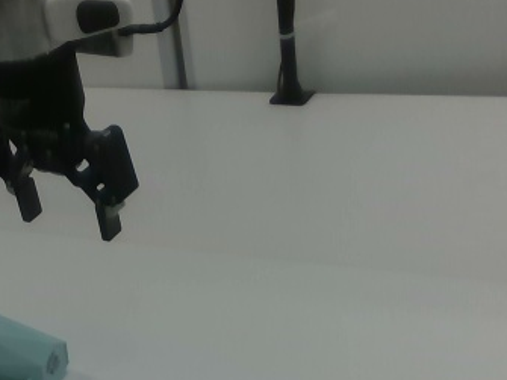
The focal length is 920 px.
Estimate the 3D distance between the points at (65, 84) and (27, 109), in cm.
3.6
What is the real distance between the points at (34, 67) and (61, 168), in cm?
8.9
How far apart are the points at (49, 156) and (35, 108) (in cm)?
5.1
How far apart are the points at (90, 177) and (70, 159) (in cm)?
2.2
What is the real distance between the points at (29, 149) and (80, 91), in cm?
6.8
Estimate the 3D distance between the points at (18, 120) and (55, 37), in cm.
7.4
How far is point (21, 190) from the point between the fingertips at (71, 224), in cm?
5.4
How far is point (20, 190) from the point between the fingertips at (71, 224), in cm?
5.5
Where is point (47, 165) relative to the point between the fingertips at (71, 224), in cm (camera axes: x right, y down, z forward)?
-1.6, -4.6, -4.6
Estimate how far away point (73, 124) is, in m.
0.734
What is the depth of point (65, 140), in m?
0.743
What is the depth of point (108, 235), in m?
0.785
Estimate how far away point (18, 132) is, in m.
0.769
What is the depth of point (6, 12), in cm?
66.2
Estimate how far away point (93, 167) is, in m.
0.761
